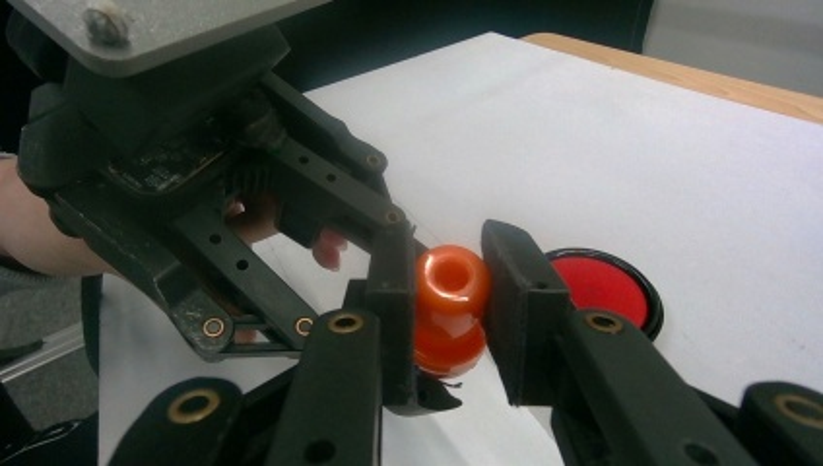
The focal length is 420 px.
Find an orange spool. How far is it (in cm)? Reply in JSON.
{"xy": [453, 272], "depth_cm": 9.5}
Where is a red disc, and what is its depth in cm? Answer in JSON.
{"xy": [604, 288], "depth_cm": 21.0}
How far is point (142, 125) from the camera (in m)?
0.086
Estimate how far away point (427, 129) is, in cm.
38.2
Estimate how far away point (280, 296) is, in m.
0.111
